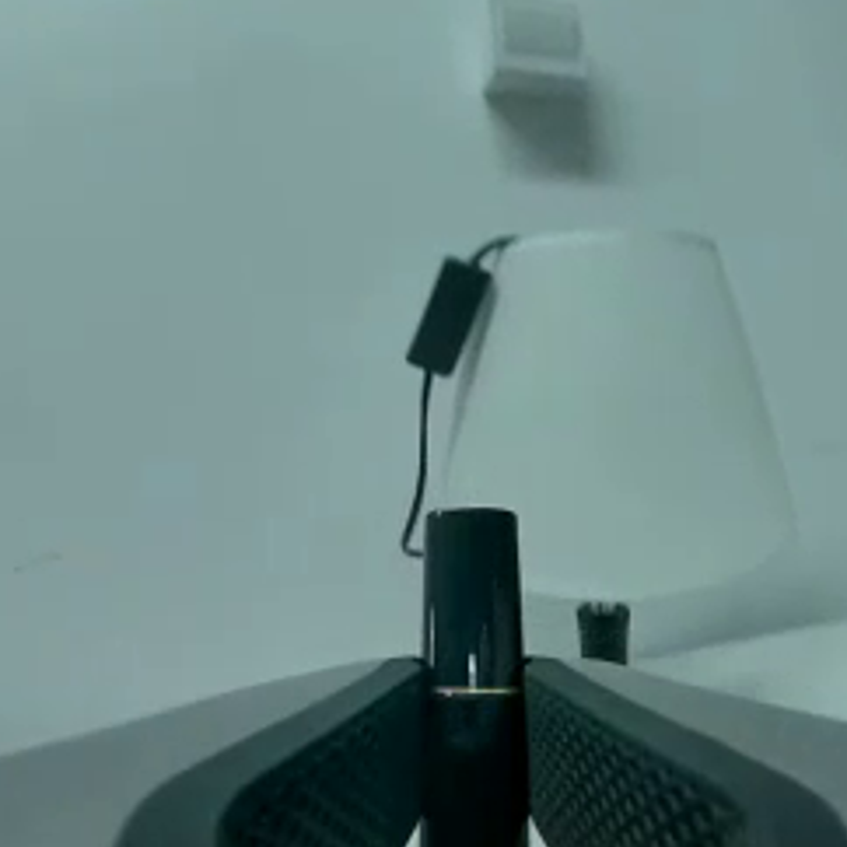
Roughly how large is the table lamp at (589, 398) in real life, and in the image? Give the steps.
Physical size ~ 17.8 cm
Opposite edges: (544, 235), (645, 596)
Size in the image = sqrt((645 - 544)**2 + (596 - 235)**2) = 375 px
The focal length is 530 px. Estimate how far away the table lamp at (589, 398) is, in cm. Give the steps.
Distance = focal length * physical size / size in the image = 530 * 17.8 / 375 = 25.2 cm
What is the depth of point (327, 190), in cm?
40.0
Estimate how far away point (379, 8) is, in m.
0.403
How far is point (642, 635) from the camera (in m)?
0.485
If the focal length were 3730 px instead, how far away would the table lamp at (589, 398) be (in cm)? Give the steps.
Distance = focal length * physical size / size in the image = 3730 * 17.8 / 375 = 177.1 cm
